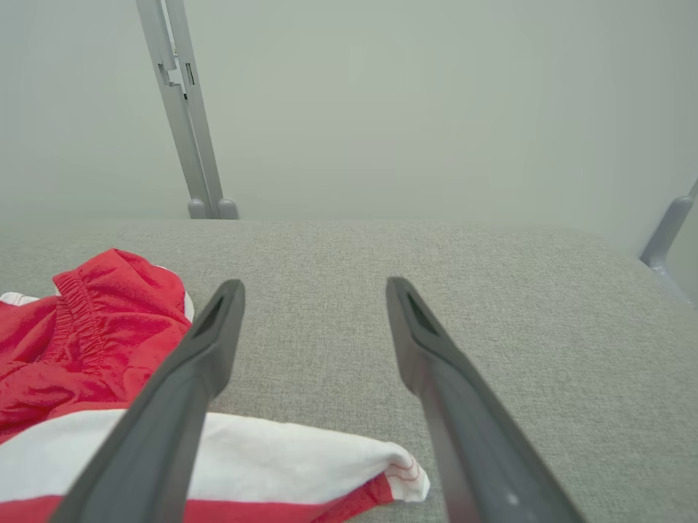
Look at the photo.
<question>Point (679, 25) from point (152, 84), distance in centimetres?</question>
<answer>About 87.9 cm.</answer>
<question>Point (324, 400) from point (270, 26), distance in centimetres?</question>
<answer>About 59.6 cm.</answer>
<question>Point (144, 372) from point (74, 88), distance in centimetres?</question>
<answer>About 70.2 cm.</answer>
